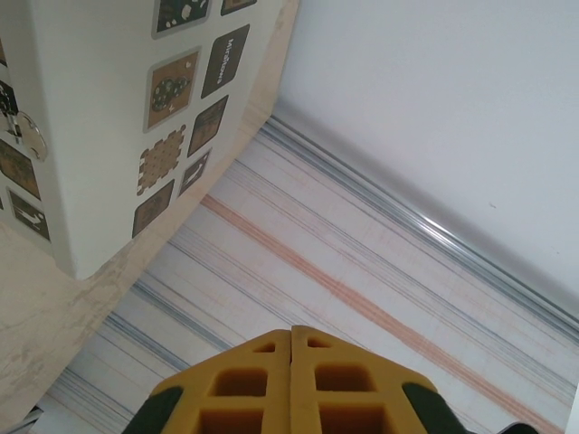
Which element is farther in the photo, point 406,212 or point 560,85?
point 406,212

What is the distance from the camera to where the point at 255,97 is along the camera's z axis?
0.608 metres

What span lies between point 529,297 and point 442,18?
0.712 metres

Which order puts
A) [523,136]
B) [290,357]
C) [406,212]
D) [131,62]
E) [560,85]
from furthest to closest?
[406,212] > [523,136] > [560,85] > [131,62] > [290,357]

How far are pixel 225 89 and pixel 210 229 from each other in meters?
0.544

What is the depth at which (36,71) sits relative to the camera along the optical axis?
0.349 feet

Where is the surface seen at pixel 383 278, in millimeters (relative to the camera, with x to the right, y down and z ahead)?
(221, 146, 800)

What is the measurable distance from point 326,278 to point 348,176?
255 millimetres

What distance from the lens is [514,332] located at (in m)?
0.831

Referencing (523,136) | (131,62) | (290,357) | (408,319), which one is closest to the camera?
(290,357)

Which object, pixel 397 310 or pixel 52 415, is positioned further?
pixel 397 310

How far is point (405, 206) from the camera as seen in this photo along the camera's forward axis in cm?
85.6

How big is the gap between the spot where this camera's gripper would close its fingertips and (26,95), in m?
0.117

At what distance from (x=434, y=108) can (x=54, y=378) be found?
0.794 meters

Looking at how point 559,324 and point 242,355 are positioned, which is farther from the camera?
point 559,324

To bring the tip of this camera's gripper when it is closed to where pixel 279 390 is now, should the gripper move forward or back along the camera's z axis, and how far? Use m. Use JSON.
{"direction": "back", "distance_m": 0.032}

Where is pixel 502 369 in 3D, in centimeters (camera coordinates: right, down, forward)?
(49.6, 35.4, 79.8)

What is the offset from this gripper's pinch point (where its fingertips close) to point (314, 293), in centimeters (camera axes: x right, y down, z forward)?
(6.0, 13.4, 66.3)

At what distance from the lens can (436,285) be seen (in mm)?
823

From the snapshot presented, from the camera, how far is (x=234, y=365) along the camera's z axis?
0.234 ft

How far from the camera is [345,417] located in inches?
2.31

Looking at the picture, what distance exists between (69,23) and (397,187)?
844 millimetres

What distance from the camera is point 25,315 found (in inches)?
14.08

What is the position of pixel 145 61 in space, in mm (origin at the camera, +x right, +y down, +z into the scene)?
(-58, -63, 144)

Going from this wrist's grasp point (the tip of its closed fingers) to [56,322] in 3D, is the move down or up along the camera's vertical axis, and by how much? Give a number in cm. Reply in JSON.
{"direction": "down", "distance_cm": 9.9}

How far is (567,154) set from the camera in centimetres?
58.3

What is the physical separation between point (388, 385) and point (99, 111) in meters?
0.139
